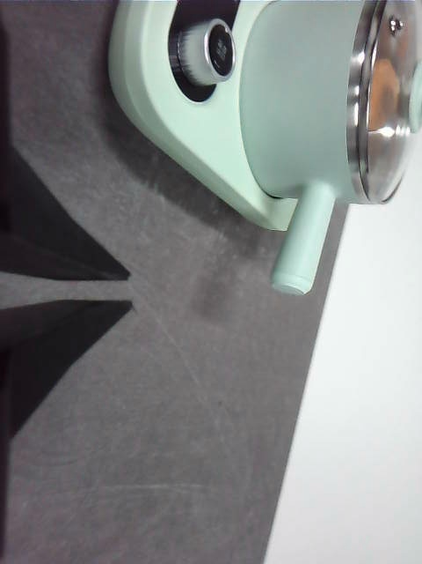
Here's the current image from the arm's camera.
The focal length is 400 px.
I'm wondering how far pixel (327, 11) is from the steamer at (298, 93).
Approximately 5.4 cm.

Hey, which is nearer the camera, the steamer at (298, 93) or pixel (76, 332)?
The closer one is pixel (76, 332).

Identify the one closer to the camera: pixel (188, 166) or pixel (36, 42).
Pixel (36, 42) is nearer.

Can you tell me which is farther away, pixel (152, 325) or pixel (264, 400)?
The more distant is pixel (264, 400).

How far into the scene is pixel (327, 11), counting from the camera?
25.9 cm or so.

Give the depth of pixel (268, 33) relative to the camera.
The depth is 28.0 cm.

